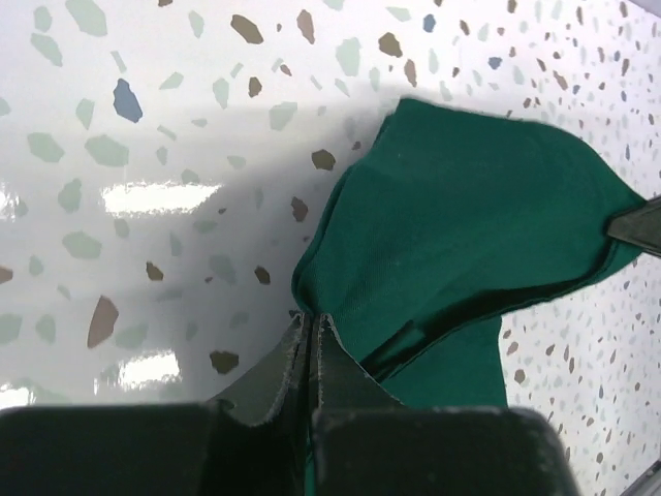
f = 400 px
### Work out which of the spot at (567, 392) and the spot at (629, 445) is closer to the camera.
The spot at (567, 392)

### I want to know how far the spot at (67, 252) is from the camera. No need to be exact.
201 mm

### depth of the spot at (201, 103)
No need to be exact.
230 mm

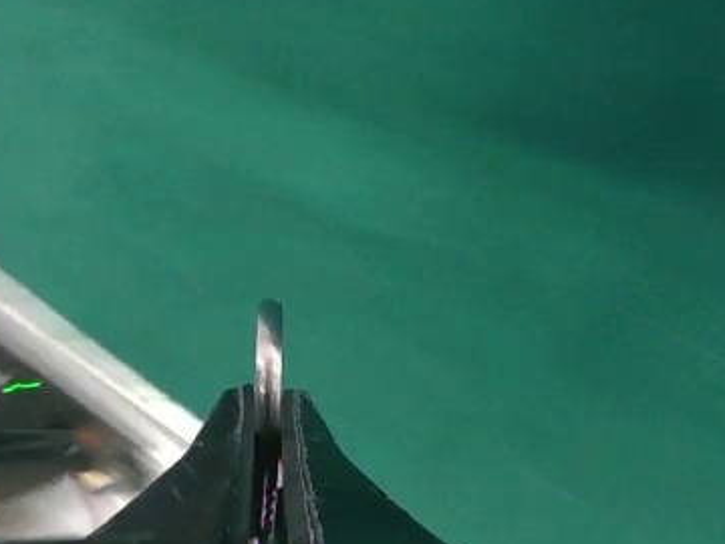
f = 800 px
### Work out which of the spot at (669, 353) and the spot at (337, 192) is closer to the camera.
The spot at (669, 353)

### I want to know how far the spot at (494, 454) is from the camera. No need to be exact.
243 mm

### depth of the spot at (39, 414)
No need to be exact.
490 mm

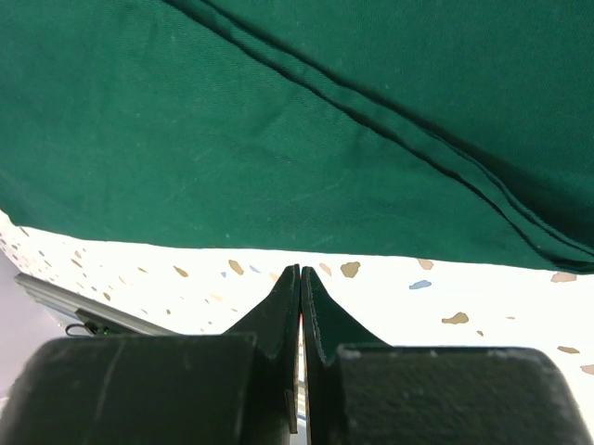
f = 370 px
### Work out which of the spot at (337, 343) and the spot at (530, 181) is closer to the camera.
The spot at (337, 343)

### I want to know how far the spot at (457, 195) is from the camera. No need to be exact.
171 mm

### depth of the spot at (524, 320)
No need to be exact.
206 mm

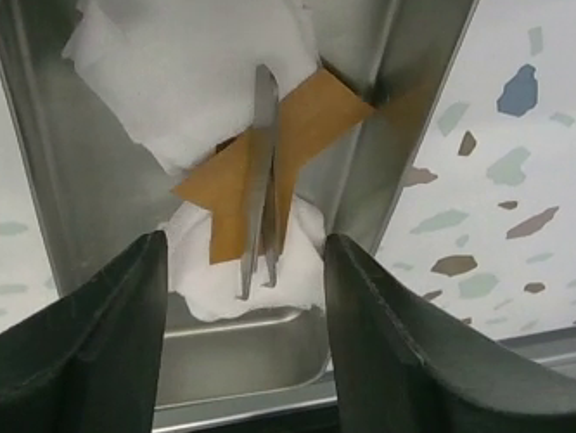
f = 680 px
### Work out which of the spot at (260, 141) and the spot at (346, 160) is closer to the camera.
The spot at (260, 141)

### I want to know how far the spot at (474, 51) is from the camera. No need to be exact.
178 mm

### depth of the spot at (552, 14)
No need to be exact.
173 mm

